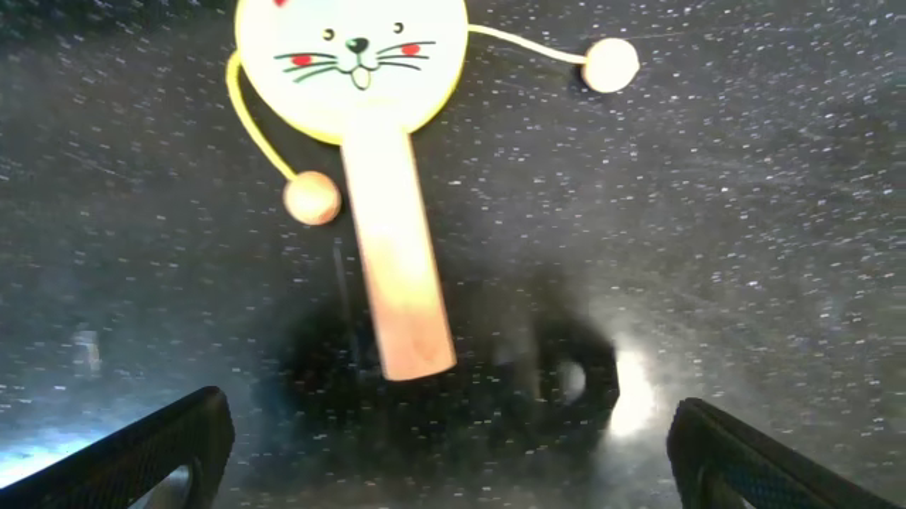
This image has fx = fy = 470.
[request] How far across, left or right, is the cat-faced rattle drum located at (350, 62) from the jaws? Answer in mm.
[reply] left 23
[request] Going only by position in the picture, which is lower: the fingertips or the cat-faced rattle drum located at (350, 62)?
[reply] the fingertips
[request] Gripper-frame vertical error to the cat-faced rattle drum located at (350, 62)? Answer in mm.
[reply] up 64
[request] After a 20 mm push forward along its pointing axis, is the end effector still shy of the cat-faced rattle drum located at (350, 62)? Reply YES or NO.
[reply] YES
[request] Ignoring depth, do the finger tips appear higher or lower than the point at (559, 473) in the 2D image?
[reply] higher
